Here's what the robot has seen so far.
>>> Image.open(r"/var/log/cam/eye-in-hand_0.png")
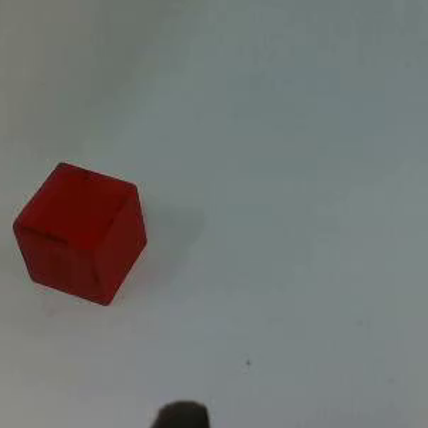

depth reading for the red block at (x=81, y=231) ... 423 mm
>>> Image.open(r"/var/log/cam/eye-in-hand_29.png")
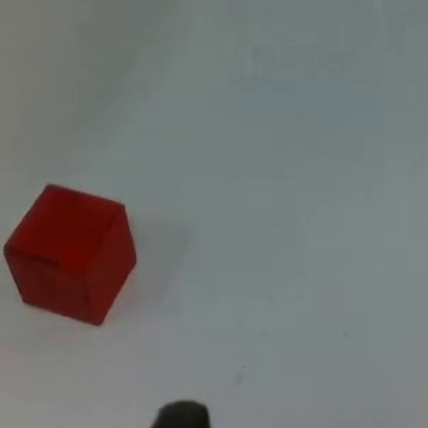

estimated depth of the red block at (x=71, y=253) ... 428 mm
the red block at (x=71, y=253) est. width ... 66 mm
